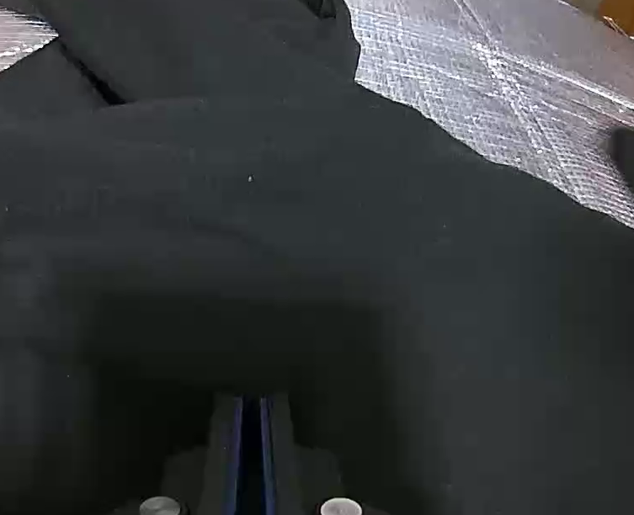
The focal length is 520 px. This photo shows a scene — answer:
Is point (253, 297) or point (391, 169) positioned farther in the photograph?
point (391, 169)

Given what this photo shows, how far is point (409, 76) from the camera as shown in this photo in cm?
27.6

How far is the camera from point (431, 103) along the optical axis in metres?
0.261

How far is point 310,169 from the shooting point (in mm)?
166

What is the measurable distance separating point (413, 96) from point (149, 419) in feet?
0.699

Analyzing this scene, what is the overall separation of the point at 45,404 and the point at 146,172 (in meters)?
0.077

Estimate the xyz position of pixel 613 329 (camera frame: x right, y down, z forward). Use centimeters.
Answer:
(10.4, 2.4, 15.9)

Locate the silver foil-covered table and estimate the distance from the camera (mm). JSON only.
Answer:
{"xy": [556, 78], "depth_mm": 341}

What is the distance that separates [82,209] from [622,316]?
7.27 inches

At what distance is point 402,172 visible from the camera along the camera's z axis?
17.3 centimetres

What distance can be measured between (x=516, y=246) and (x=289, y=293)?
8.2 cm

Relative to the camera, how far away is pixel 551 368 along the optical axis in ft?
0.476

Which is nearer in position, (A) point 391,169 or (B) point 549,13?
(A) point 391,169

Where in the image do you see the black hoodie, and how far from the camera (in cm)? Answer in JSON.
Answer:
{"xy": [110, 221], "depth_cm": 14.2}

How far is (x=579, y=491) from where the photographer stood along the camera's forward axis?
0.122 meters

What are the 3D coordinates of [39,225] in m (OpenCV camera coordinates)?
(-0.081, -0.010, 0.136)

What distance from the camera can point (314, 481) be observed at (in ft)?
0.284

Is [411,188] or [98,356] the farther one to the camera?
[411,188]

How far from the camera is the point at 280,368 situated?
12.9 centimetres
